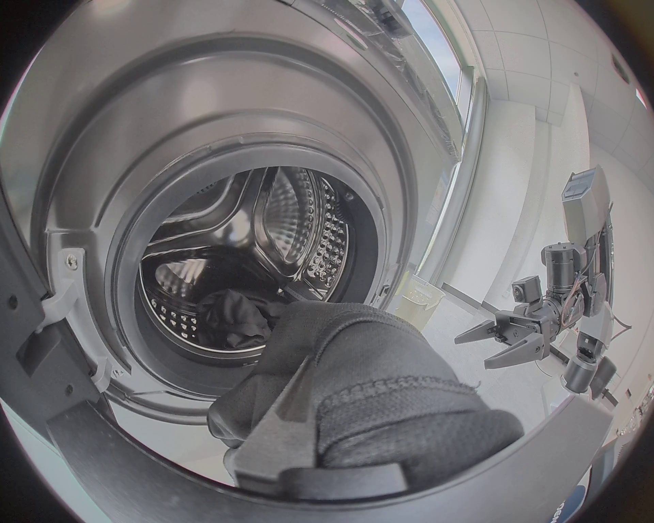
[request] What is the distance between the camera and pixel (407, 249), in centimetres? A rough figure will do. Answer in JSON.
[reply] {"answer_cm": 29}
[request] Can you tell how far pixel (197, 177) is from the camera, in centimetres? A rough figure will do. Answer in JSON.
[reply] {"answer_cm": 8}
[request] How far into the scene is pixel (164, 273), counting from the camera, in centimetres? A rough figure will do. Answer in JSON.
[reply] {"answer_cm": 31}
